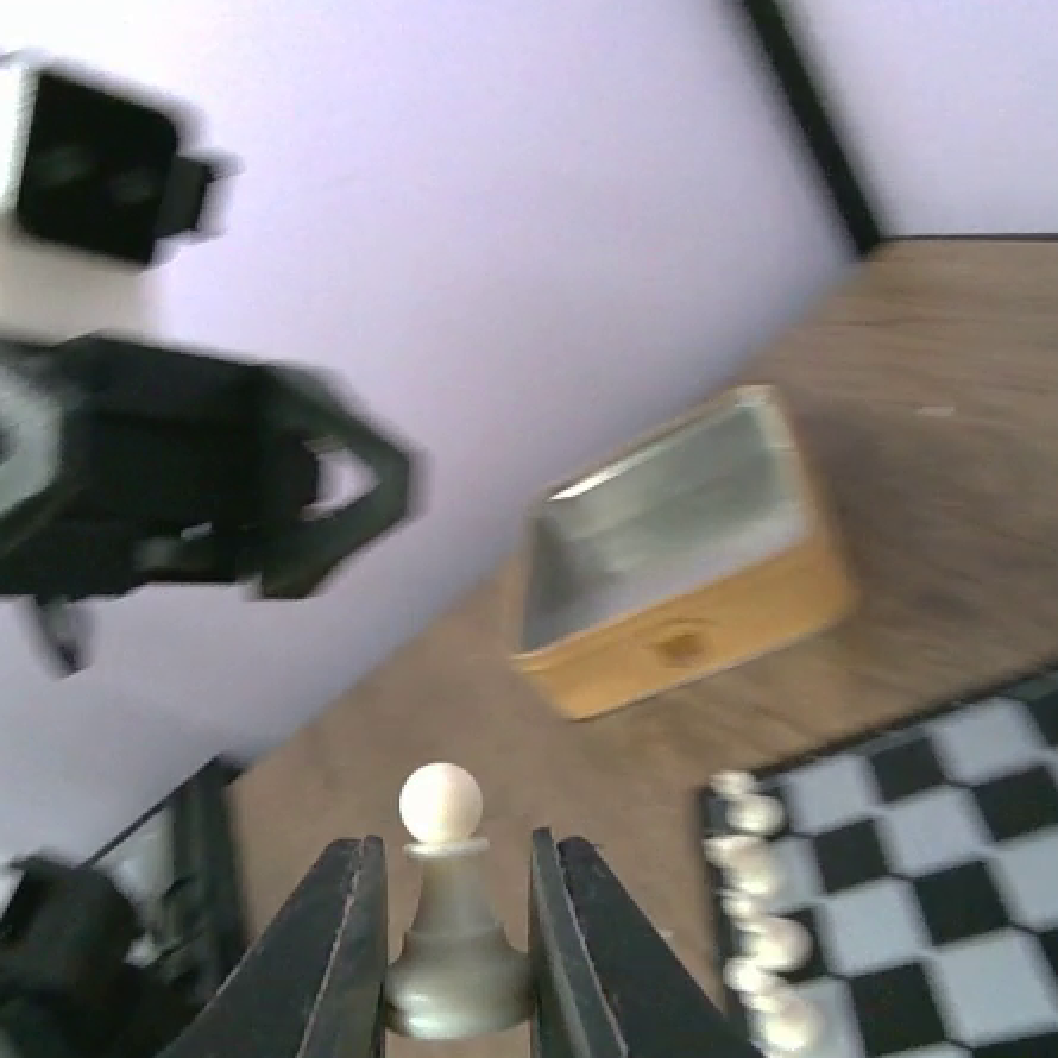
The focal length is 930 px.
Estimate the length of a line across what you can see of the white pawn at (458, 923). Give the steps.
Real span ≈ 2.6 cm
Endpoints: (458, 766), (458, 1037)
Span in the image = 1037 - 766 = 271 px
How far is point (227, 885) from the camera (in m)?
0.640
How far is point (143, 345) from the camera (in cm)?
23.9
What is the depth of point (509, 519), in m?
0.815
